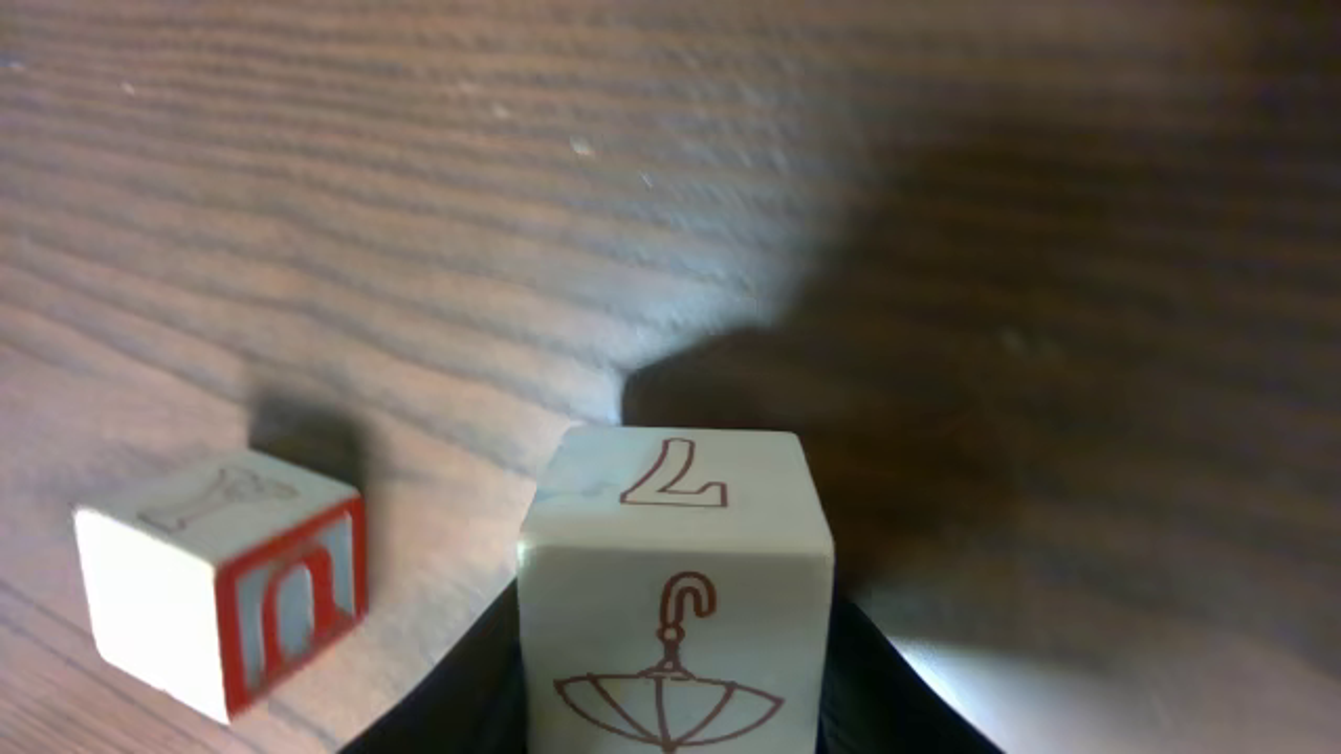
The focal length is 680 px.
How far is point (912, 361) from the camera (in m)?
0.083
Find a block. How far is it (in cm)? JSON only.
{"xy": [677, 543], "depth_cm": 6.8}
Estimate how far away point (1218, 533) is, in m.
0.075
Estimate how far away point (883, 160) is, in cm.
7.8
